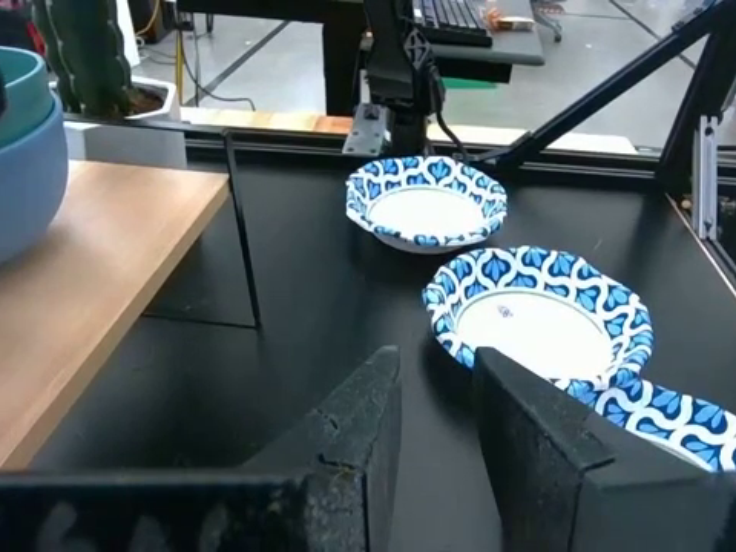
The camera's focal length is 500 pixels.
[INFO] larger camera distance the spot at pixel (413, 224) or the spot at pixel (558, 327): the spot at pixel (413, 224)
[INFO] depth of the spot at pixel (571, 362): 0.415 m
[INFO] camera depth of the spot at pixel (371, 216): 0.561 m
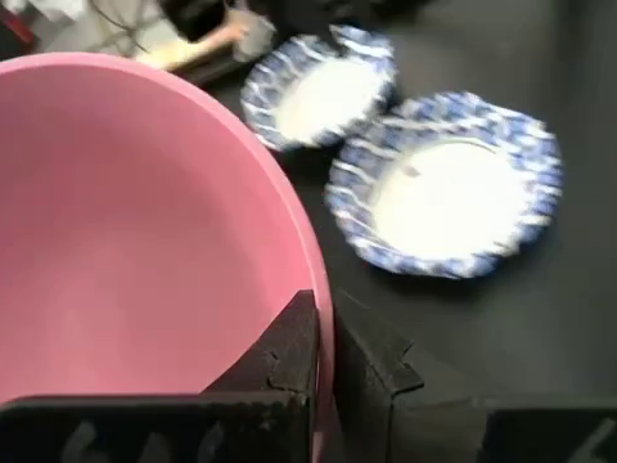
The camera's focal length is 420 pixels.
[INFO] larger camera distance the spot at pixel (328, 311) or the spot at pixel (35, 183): the spot at pixel (35, 183)
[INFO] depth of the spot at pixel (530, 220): 0.317 m
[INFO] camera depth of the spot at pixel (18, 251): 0.147 m
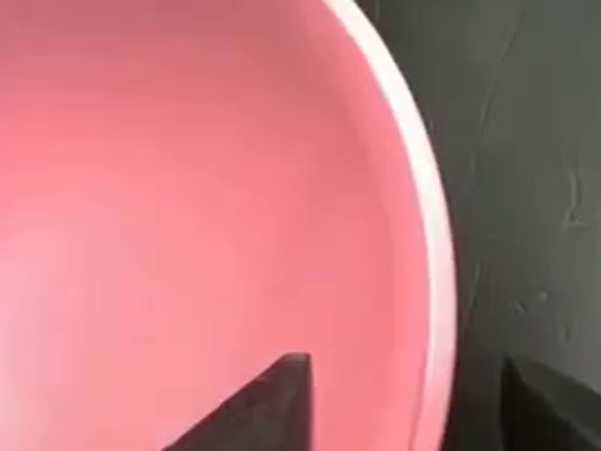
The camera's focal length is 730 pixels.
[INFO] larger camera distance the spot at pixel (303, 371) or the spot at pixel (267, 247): the spot at pixel (267, 247)
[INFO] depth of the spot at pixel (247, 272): 0.167 m
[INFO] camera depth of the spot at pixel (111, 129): 0.171 m
